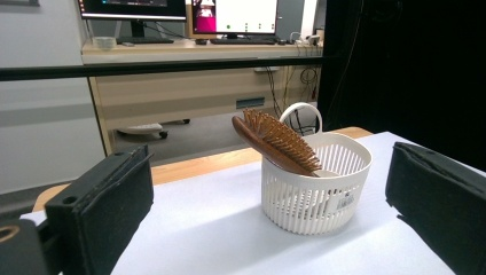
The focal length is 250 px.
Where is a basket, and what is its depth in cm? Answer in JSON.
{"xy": [310, 203], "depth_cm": 31.3}
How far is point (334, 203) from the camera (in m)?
0.317
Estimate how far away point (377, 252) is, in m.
0.319
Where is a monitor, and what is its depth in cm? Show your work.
Position in the image: (229, 18)
Endpoints: (191, 19), (276, 19)
Span in the image = 276 - 191 = 85 px
Actual span ≈ 61.0 cm
Distance = focal length · actual span / span in the image = 250 · 61.0 / 85 = 179.4 cm
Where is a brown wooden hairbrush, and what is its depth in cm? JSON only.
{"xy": [267, 134], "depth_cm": 27.4}
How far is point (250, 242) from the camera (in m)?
0.329
